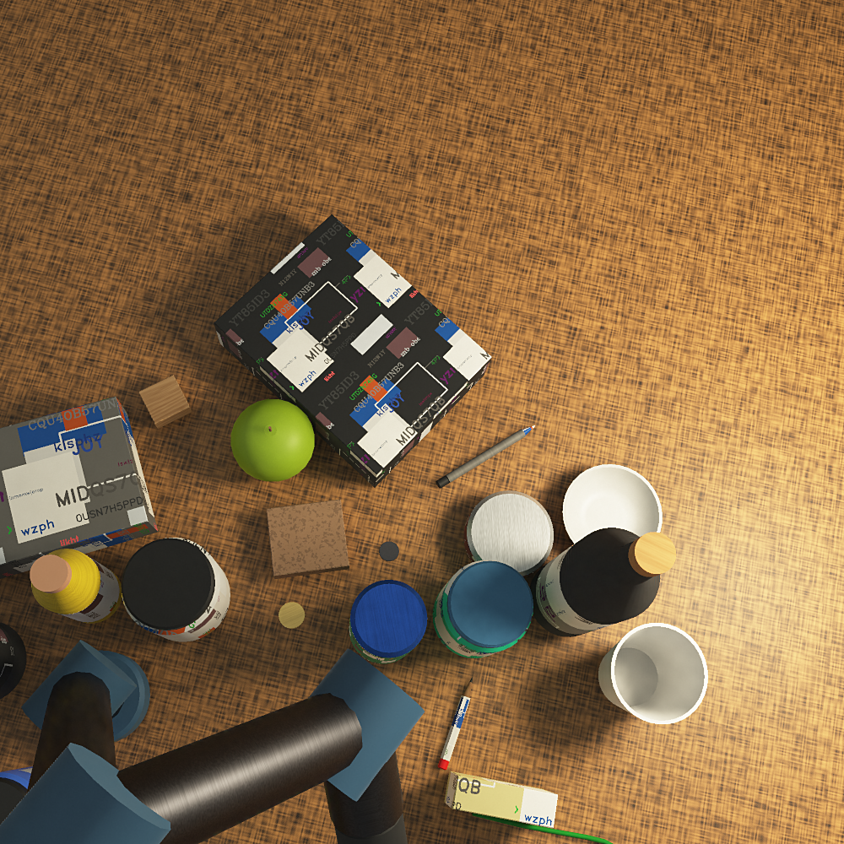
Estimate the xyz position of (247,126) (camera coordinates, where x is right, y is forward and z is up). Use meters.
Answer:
(-0.190, 1.141, 0.323)

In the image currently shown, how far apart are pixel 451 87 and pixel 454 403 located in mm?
375

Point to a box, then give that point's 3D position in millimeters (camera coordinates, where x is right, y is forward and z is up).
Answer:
[352, 348], at (-68, 1018, 71)

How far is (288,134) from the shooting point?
3.748 feet

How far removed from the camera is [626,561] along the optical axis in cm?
76.3

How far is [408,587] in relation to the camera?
2.954 feet

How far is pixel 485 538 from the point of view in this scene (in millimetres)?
1004

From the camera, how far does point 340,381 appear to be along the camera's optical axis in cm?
100.8

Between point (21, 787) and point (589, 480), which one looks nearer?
point (21, 787)

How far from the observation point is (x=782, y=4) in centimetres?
123.8

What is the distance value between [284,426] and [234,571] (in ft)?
0.51

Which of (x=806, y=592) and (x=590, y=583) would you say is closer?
(x=590, y=583)

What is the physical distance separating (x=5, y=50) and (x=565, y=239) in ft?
2.12

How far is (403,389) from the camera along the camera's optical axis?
3.316ft

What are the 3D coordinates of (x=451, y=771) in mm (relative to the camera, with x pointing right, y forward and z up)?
(27, 965, -323)

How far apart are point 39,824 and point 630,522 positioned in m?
0.70

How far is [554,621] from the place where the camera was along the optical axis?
96.3 cm

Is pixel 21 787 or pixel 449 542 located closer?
pixel 21 787
